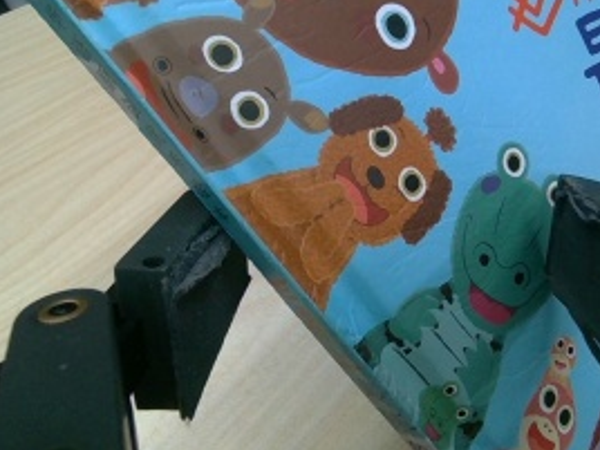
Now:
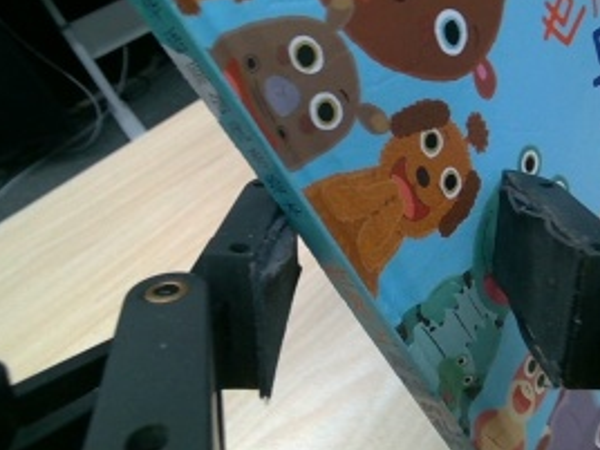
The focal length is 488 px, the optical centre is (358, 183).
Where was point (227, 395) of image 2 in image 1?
hidden
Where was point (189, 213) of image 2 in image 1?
[67, 103]
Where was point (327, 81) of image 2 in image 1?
moved
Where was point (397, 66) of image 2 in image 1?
moved
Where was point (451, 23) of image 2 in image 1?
moved
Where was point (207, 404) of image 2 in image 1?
on the gripper
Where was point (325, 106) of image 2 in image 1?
moved
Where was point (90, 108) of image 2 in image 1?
out of view
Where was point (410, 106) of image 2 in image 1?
moved
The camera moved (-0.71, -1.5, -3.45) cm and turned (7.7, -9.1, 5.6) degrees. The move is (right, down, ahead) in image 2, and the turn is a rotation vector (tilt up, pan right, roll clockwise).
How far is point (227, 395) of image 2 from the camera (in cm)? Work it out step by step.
In image 1: hidden, so can't triangulate
Depth by eye ≈ 25.6 cm
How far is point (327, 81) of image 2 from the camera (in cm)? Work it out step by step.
In image 1: it moved, so can't triangulate
Depth by eye ≈ 7.7 cm
